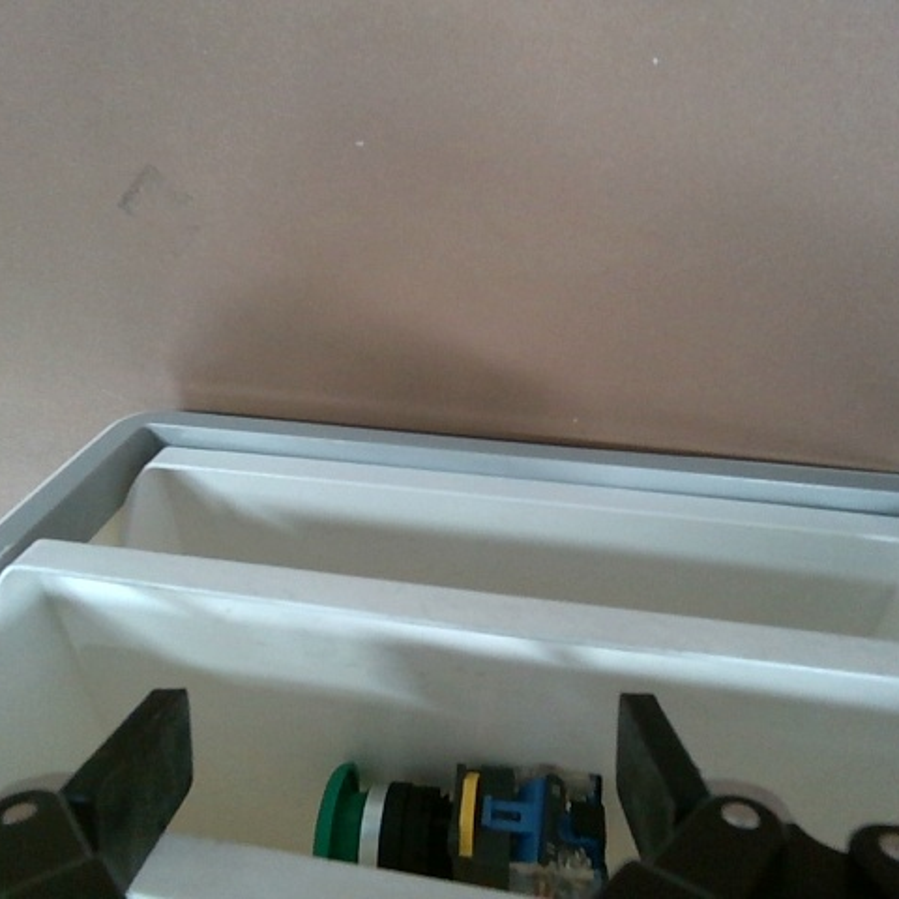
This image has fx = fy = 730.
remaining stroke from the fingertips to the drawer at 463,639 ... 7mm
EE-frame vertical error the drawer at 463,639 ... 19mm up
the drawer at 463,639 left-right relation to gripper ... Right
